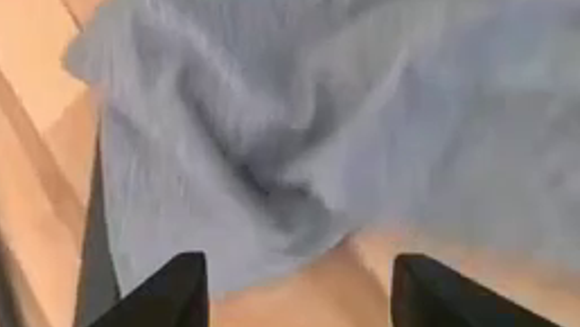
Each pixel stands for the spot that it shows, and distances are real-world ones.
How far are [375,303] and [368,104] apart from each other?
7.3cm

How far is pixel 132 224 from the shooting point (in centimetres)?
30.0

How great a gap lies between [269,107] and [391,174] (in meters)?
0.051

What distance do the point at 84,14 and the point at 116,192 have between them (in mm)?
83

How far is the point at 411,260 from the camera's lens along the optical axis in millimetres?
105

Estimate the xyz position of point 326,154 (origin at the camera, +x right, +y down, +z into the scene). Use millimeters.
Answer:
(13, -3, 271)

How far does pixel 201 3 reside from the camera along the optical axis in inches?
10.42

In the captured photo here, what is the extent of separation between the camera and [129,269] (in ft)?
0.993

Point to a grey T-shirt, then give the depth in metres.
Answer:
[540,48], 0.259 metres

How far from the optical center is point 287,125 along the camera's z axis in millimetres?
270

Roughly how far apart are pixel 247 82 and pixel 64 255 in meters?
0.120

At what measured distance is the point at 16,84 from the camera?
331 mm

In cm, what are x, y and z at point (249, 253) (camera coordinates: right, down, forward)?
(-1.6, 3.4, 27.6)

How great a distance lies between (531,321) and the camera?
0.273 feet

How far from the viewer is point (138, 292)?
8.7 cm
